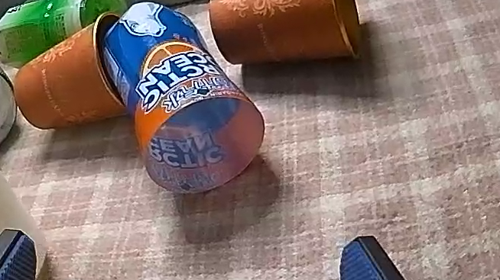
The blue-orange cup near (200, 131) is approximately 0.06 meters in width.
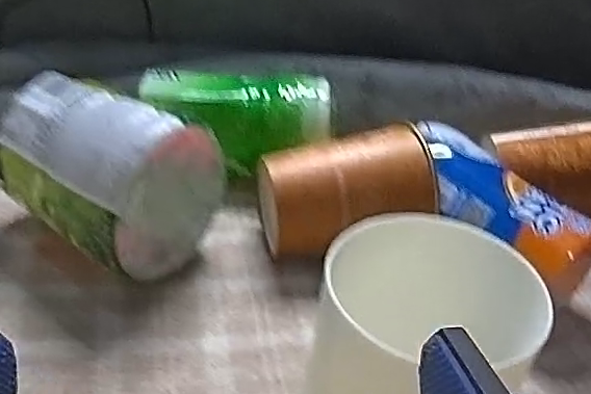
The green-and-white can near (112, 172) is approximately 0.07 meters in width.
